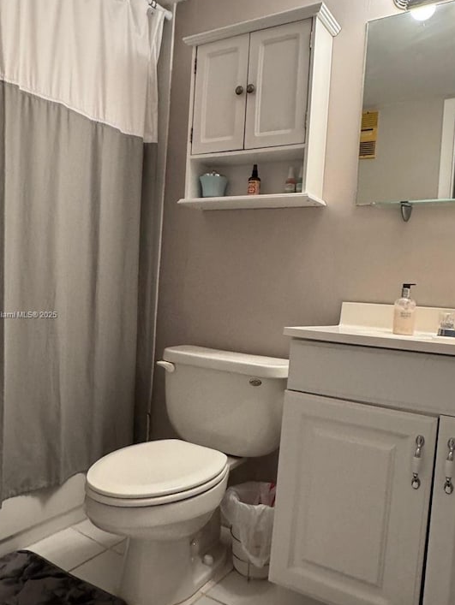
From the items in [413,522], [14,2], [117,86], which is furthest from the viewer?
[117,86]

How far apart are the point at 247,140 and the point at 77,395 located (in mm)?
1127

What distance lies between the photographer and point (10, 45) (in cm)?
152

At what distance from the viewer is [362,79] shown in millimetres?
1698

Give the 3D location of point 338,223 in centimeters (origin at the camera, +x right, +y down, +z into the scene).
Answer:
(39, -28, 174)

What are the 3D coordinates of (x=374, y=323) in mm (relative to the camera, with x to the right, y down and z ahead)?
(487, 69, 1635)

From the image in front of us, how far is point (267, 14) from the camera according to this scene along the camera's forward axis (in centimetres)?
190

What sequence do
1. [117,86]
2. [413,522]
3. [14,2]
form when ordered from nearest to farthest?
[413,522], [14,2], [117,86]

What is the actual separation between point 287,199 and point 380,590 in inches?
46.8

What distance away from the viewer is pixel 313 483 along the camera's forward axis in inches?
50.4

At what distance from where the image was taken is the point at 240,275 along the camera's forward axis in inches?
77.1

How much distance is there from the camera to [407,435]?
117 centimetres

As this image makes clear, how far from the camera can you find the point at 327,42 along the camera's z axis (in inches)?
67.4

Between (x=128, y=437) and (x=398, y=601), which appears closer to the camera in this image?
(x=398, y=601)

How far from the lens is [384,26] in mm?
1644

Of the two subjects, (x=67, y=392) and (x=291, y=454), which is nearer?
(x=291, y=454)

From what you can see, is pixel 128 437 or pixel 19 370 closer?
pixel 19 370

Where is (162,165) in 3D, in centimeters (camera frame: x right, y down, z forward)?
(-29, -60, 215)

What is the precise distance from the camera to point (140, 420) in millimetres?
2143

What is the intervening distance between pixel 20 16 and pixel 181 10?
31.8 inches

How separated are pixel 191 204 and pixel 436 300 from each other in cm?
95

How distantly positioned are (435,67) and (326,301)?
0.82 meters

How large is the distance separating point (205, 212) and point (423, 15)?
100cm
